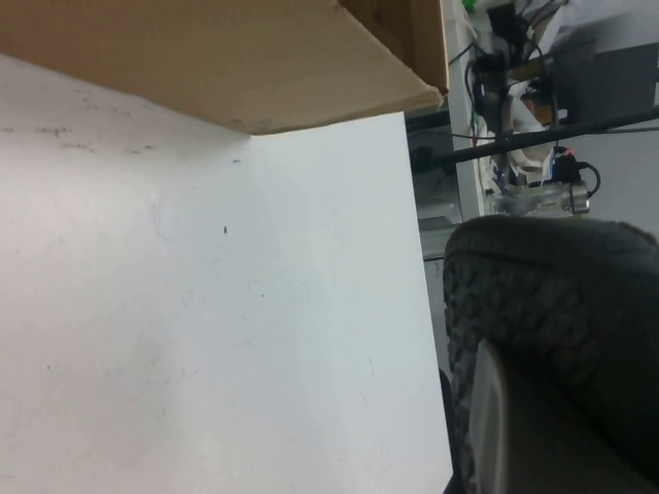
Question: Tell me the distance between the camera and the spot at x=246, y=342. A rough figure will do. Tell me briefly.
Answer: It's 0.37 m away.

Question: I want to know how far the spot at x=562, y=144 is from the spot at x=459, y=119. A rough figure will do. Tell me briefly.
Answer: Roughly 1.58 m in a straight line.

Question: How far apart are the spot at x=235, y=55 and the spot at x=246, y=342 in real space, point to point? A rough figure will do. Tell me briefly.
Answer: approx 0.18 m

